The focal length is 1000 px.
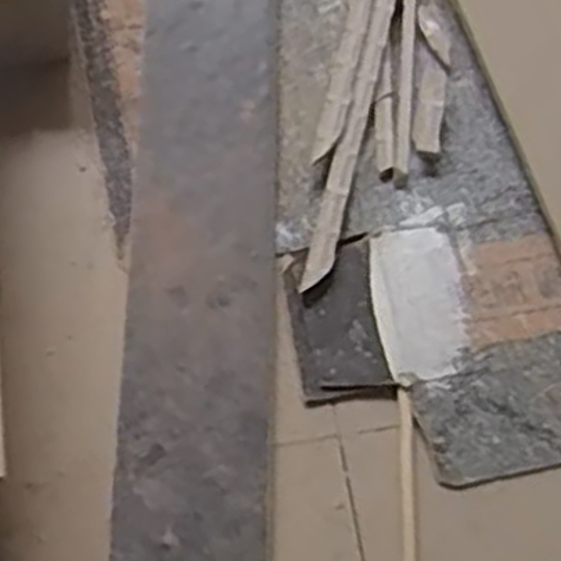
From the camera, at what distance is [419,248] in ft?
1.81

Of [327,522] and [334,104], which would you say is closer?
[327,522]

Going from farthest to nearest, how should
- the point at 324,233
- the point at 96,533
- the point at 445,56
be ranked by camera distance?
the point at 445,56, the point at 324,233, the point at 96,533

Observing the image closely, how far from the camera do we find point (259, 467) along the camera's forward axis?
0.50 meters

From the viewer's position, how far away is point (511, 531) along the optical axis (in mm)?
499

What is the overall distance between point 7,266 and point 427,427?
23.7 cm

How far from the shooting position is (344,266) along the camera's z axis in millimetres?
539

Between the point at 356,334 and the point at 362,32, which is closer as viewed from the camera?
the point at 356,334

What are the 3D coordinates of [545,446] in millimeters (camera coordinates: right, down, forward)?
(138, 87, 515)

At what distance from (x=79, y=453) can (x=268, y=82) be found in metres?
0.23

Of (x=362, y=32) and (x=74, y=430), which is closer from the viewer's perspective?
(x=74, y=430)

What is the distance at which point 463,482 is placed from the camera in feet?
1.66

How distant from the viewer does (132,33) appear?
0.59m

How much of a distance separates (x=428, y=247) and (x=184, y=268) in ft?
0.44

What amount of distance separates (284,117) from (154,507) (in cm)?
23.2

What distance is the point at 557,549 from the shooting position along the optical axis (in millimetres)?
495

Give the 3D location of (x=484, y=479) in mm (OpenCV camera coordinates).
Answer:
(105, 102, 508)

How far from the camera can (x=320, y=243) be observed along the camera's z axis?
537mm

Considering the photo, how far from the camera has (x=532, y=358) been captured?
0.53 m

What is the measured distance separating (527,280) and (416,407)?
0.322ft

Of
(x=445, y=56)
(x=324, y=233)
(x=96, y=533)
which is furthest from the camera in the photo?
(x=445, y=56)

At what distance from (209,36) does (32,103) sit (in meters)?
0.11

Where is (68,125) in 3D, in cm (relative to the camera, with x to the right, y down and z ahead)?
(-12.0, -8.8, 57.8)
